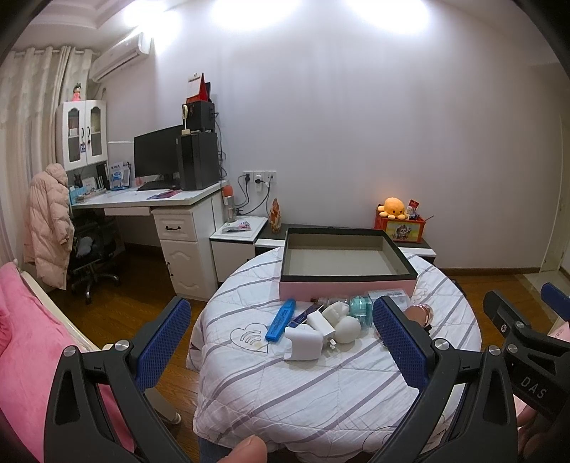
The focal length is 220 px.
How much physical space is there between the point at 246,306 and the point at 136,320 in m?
1.276

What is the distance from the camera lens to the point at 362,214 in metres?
1.514

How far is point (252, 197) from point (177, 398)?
138.9 centimetres

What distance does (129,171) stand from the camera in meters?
1.687

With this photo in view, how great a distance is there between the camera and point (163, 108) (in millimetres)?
1437

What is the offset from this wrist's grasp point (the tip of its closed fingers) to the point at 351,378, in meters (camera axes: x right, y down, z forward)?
(0.100, 0.165, 0.116)

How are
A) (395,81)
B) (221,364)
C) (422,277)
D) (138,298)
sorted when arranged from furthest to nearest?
1. (138,298)
2. (395,81)
3. (422,277)
4. (221,364)

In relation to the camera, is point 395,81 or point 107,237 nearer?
point 395,81

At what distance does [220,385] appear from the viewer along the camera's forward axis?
0.817 ft

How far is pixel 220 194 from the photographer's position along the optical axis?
4.834 ft

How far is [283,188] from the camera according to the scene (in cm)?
154.4

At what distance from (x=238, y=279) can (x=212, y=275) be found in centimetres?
102.7

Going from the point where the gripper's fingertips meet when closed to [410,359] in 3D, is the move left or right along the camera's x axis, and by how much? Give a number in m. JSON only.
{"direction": "right", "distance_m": 0.051}

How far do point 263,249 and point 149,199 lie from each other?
0.789 meters

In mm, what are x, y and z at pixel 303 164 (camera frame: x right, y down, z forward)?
(167, -487, 1455)

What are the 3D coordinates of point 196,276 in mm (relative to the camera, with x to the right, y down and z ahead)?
(-535, 272, 1329)

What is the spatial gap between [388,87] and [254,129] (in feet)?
3.329

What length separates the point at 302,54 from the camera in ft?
3.716

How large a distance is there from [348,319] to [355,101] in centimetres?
142.6

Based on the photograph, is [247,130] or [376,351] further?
[247,130]

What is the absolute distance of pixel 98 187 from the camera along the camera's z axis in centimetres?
172.0

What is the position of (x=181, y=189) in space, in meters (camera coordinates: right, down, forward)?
(-0.639, -0.295, 1.319)

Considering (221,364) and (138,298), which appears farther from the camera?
(138,298)

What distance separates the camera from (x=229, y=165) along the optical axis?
154.5cm

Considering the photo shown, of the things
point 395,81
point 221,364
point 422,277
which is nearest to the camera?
point 221,364

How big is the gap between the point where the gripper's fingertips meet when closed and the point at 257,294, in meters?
0.313

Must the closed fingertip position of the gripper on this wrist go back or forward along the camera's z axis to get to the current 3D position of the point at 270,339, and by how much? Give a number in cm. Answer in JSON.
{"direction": "forward", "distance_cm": 18.6}
